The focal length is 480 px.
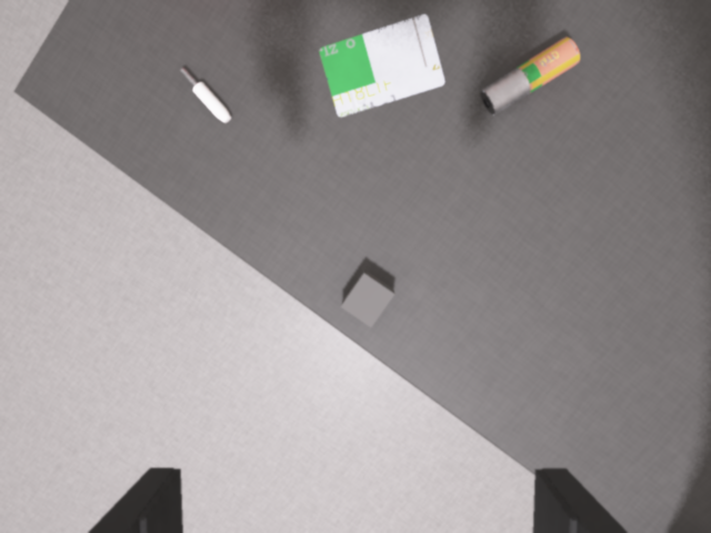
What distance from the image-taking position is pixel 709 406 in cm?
39.4

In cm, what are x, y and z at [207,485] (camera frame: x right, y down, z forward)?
(-37.9, 56.0, 123.6)

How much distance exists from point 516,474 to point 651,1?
3.653 feet

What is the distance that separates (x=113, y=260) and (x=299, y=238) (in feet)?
3.115

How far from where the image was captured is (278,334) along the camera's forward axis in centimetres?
117.8

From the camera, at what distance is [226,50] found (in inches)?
14.79

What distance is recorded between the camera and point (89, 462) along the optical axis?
1242mm

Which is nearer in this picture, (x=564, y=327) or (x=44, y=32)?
(x=564, y=327)

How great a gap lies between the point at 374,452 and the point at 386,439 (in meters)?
0.045

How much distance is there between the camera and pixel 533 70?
348 millimetres

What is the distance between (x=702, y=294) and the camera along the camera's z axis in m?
0.383

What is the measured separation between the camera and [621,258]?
1.255 feet

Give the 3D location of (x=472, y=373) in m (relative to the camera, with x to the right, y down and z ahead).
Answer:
(0.097, 0.088, 0.399)

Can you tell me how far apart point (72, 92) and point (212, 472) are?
1.083 meters

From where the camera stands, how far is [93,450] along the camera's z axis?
1.237 metres

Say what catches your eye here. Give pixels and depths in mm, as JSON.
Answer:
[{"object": "battery", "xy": [530, 76], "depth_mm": 349}, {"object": "plug", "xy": [208, 98], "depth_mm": 371}, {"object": "block", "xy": [368, 299], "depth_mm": 375}, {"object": "card", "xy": [382, 66], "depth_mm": 371}]

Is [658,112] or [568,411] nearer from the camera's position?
[658,112]

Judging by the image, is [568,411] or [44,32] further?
[44,32]
